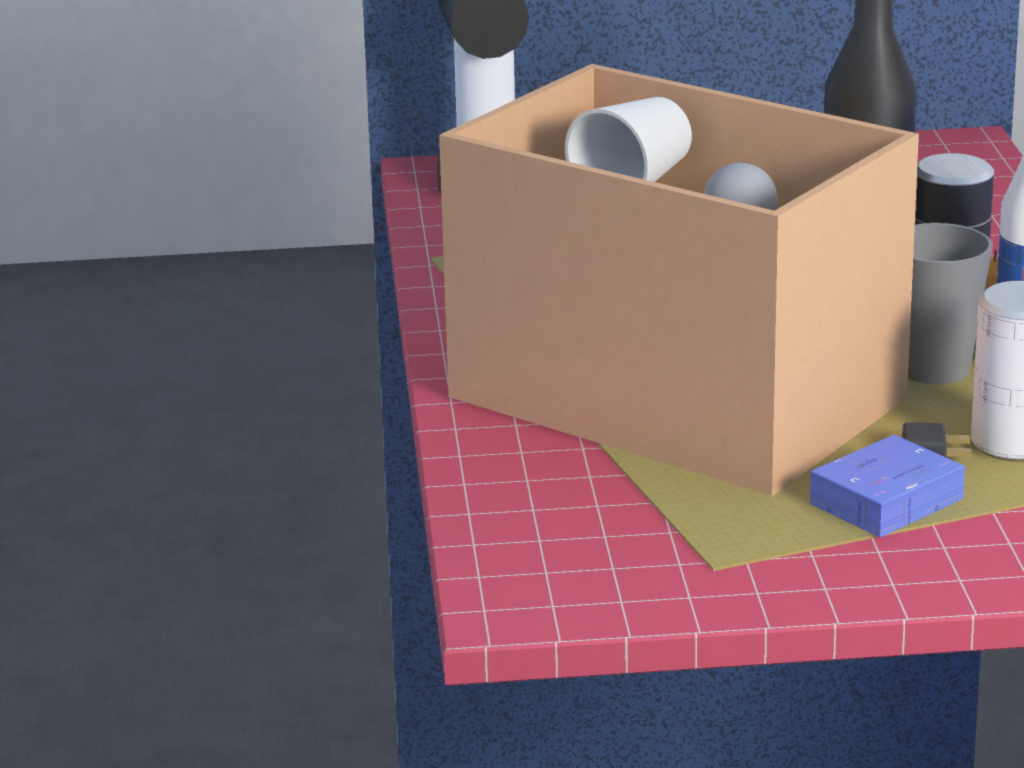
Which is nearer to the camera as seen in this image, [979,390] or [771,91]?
[979,390]

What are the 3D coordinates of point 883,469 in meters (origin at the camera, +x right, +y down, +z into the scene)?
(0.268, 0.062, 1.955)

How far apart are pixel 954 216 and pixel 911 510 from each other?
38.0cm

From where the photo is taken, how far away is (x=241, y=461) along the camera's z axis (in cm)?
383.0

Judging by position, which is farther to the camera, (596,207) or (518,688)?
(518,688)

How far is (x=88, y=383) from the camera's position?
13.376 ft

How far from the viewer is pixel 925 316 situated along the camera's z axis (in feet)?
6.946

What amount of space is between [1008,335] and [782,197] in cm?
23.4

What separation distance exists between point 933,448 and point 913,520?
87 mm

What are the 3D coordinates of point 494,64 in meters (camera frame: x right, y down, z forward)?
(-0.016, -0.293, 2.481)

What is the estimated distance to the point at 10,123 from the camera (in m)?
4.406

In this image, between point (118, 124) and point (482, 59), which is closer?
point (482, 59)

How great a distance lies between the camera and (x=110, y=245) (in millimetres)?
4512

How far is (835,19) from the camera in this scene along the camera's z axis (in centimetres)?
262.4

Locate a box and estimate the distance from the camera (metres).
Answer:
[887,485], 1.933 metres

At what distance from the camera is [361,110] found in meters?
4.453

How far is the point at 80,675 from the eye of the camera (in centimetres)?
331.4

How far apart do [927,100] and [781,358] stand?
31.57 inches
